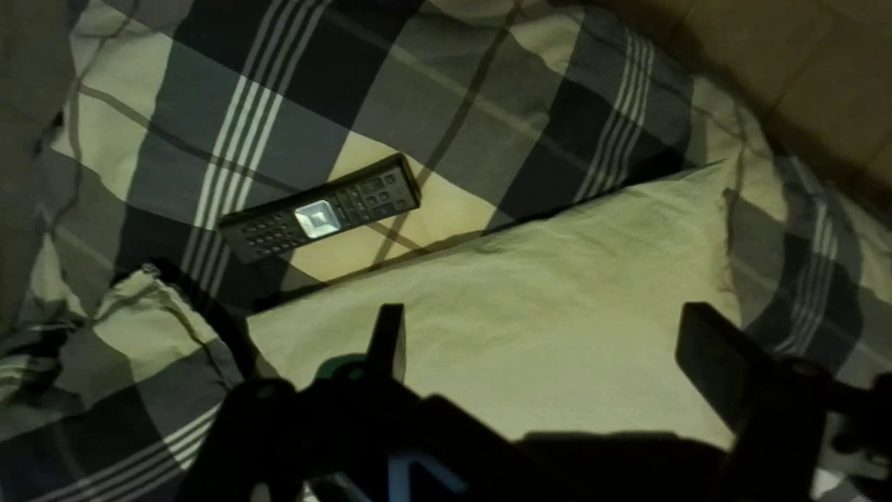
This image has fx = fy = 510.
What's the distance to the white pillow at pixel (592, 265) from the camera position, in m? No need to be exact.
Roughly 0.47 metres from the viewpoint.
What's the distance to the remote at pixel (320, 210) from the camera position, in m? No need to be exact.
Roughly 0.47 metres from the viewpoint.
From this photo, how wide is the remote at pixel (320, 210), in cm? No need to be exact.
Best guess: 5 centimetres.
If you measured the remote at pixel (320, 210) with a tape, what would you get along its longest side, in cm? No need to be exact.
Maybe 19 centimetres.
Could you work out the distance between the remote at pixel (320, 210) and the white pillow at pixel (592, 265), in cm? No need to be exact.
~25 centimetres
